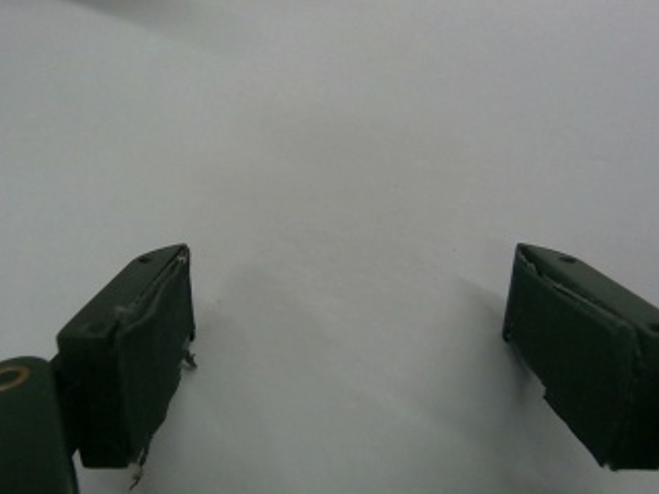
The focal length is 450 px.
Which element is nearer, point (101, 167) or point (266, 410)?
point (266, 410)

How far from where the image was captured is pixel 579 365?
0.230ft

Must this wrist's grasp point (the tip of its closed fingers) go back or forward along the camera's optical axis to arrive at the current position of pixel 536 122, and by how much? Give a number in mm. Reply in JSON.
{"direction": "forward", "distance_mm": 28}

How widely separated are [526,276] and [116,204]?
0.341 ft

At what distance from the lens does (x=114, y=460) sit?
62mm

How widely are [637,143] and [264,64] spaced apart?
4.71 inches

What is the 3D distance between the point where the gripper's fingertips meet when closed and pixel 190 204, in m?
0.047

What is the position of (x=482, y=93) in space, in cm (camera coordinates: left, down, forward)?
(-4.9, -5.0, 14.6)

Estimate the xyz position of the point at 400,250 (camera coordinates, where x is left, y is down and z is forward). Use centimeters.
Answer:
(-1.8, 0.1, 11.7)

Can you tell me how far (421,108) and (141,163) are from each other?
0.087 m

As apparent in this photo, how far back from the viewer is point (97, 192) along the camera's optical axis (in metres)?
0.123

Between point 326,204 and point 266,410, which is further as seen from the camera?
point 326,204

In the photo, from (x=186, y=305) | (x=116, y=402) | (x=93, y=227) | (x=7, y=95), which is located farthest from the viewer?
(x=7, y=95)

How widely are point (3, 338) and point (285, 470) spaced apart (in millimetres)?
73

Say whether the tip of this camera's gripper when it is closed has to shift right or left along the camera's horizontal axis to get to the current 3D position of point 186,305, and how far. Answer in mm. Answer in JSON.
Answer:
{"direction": "left", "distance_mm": 32}

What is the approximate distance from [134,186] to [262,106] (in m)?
0.046

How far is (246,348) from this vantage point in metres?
0.103

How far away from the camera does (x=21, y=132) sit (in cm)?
13.4

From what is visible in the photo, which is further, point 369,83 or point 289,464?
point 369,83

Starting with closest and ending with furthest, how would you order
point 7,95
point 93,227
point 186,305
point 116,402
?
point 116,402
point 186,305
point 93,227
point 7,95

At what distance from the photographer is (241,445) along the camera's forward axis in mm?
93

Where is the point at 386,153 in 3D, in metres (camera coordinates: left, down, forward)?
(-0.017, -0.028, 0.132)

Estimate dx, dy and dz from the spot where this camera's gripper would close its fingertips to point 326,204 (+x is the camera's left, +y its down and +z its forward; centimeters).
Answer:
(0.5, -1.8, 1.0)

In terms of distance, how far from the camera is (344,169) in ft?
0.423

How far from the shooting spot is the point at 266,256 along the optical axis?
115 mm

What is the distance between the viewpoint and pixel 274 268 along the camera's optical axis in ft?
0.371

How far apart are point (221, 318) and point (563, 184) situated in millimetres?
101
